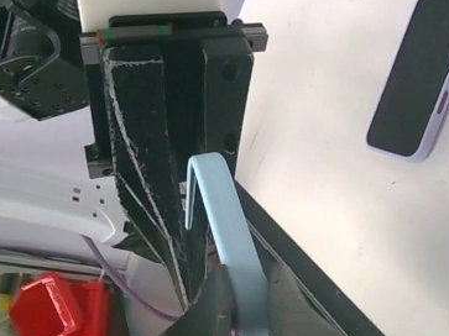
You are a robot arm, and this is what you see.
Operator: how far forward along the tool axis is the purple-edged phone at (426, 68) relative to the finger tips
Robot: 27.7 centimetres
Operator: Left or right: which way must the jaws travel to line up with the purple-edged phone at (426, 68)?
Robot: Right
